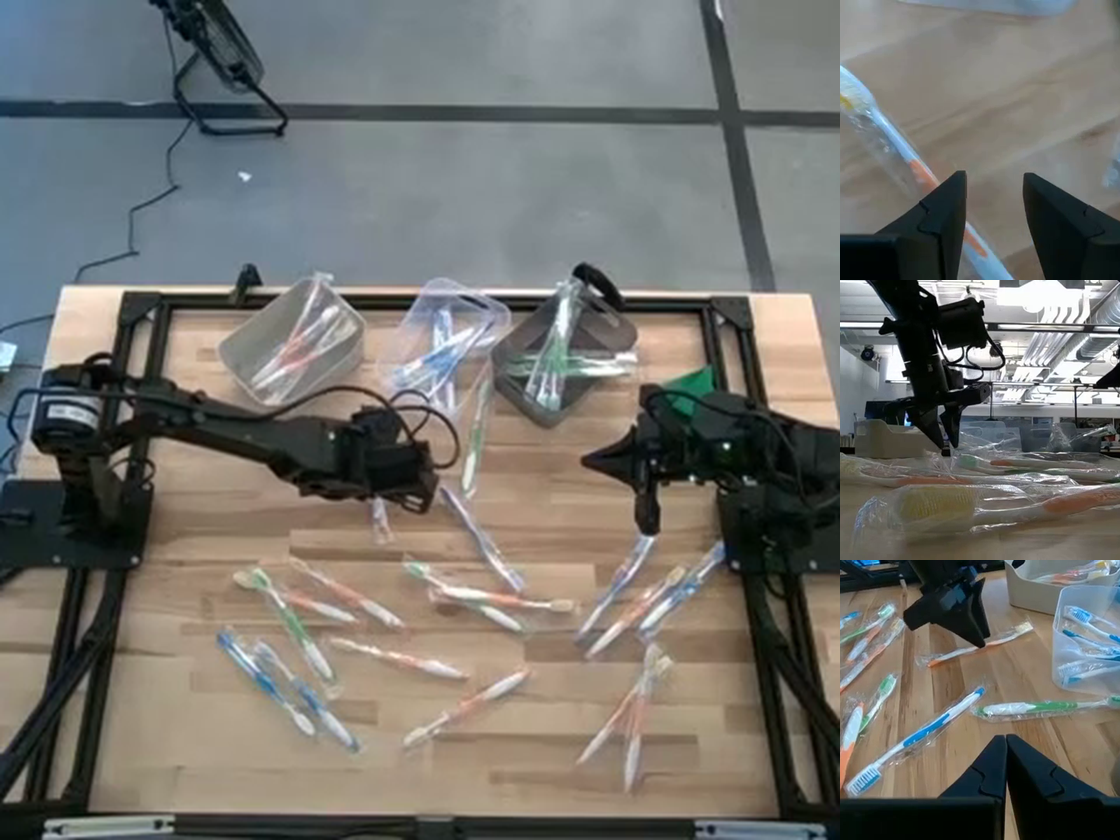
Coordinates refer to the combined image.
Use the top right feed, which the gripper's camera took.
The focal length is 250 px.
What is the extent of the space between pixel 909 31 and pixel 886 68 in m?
0.026

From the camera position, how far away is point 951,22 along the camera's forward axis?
146mm

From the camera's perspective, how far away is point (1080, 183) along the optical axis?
142 millimetres

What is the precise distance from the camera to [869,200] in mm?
128

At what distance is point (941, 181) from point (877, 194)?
1.33 inches

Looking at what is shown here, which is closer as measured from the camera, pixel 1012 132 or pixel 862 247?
pixel 862 247

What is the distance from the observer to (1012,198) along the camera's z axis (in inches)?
5.38

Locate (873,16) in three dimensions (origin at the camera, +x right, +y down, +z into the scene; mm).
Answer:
(-61, -70, 141)

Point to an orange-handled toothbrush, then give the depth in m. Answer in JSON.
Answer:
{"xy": [921, 172], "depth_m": 0.133}

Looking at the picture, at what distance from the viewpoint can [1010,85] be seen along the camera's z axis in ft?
0.475

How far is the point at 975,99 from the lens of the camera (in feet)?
0.464

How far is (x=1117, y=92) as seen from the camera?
15.2 centimetres

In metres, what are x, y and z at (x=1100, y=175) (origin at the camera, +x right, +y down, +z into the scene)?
(0.068, 0.020, 0.144)

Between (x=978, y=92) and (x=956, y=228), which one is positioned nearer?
(x=956, y=228)

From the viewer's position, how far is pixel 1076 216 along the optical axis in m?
0.067

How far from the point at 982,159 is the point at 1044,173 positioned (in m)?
0.035

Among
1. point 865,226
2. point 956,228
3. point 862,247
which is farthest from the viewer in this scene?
point 865,226

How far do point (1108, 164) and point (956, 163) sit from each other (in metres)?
0.086
